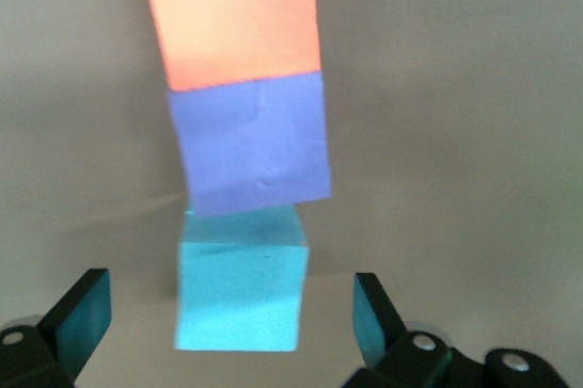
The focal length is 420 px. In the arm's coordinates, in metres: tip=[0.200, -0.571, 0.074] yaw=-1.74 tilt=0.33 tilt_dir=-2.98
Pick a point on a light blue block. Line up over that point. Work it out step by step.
Light blue block: pixel (241, 260)
Going straight down, the gripper lands at: (229, 254)
Offset right in the picture ≈ 0.006 m
Offset up in the picture ≈ -0.004 m
Picture right, in the arm's axes = (cos(yaw), sin(yaw)) = (cos(-1.74), sin(-1.74)) = (-0.168, -0.986)
Picture up, in the arm's axes = (-sin(yaw), cos(yaw)) = (0.986, -0.168)
Move = offset right × picture right + offset up × picture up = 0.006 × (-0.168, -0.986) + (-0.004) × (0.986, -0.168) = (-0.005, -0.005) m
Goal = tip + move = (0.200, -0.571) + (-0.005, -0.005) = (0.195, -0.576) m
Length of the move = √((-0.005)² + (-0.005)²) = 0.007 m
Lined up to begin with (within 0.02 m)? 0.007 < 0.02, so yes
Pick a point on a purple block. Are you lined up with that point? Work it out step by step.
Purple block: pixel (251, 136)
Going straight down, the gripper lands at: (229, 254)
Offset right in the picture ≈ 0.012 m
Offset up in the picture ≈ 0.055 m
Picture right, in the arm's axes = (cos(yaw), sin(yaw)) = (cos(-1.74), sin(-1.74)) = (-0.168, -0.986)
Picture up, in the arm's axes = (-sin(yaw), cos(yaw)) = (0.986, -0.168)
Move = offset right × picture right + offset up × picture up = 0.012 × (-0.168, -0.986) + 0.055 × (0.986, -0.168) = (0.052, -0.021) m
Goal = tip + move = (0.200, -0.571) + (0.052, -0.021) = (0.252, -0.592) m
Length of the move = √(0.052² + (-0.021)²) = 0.056 m
Lined up (within 0.02 m)? 0.056 ≥ 0.02, so no
